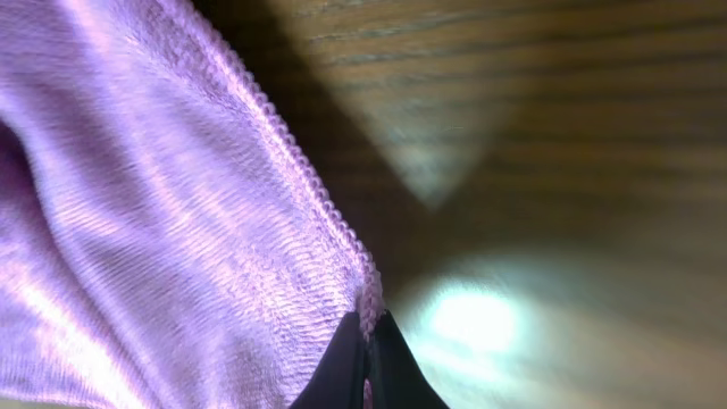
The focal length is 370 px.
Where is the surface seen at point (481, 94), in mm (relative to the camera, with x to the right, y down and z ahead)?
(25, -23, 77)

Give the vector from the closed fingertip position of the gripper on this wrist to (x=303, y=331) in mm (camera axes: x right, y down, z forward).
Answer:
(-18, 6, 23)

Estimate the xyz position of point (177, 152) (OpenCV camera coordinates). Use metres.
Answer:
(-0.057, -0.016, 0.115)

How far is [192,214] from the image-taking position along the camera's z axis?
4.77 inches

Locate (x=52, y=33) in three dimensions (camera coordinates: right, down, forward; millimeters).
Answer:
(-100, -55, 119)

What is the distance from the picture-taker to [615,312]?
3.28 inches

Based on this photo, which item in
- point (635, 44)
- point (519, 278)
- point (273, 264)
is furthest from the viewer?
point (273, 264)

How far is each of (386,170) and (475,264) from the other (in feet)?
0.11

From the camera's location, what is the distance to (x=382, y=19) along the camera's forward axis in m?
0.08

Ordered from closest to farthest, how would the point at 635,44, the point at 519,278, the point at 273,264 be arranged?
the point at 635,44
the point at 519,278
the point at 273,264

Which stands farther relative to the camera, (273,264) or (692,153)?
(273,264)

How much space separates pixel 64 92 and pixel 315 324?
0.12 meters

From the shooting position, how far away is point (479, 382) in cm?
10.7

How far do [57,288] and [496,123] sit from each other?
0.598ft

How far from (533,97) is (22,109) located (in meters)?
0.17

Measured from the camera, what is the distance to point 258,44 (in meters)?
0.09

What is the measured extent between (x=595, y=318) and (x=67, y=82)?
0.17 meters

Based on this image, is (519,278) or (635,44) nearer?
(635,44)

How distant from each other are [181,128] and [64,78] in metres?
0.05

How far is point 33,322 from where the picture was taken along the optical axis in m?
0.16

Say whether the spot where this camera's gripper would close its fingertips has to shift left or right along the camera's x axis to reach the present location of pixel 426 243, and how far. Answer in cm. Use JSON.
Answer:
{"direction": "right", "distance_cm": 1.7}

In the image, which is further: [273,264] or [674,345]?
[273,264]

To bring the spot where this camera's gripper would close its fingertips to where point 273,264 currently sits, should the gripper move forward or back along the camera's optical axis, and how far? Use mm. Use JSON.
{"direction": "forward", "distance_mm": 20}

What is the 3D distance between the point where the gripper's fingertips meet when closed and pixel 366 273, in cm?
1.7

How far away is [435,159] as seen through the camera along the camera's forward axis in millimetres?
86

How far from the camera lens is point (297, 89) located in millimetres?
94

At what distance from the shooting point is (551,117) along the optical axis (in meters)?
0.07
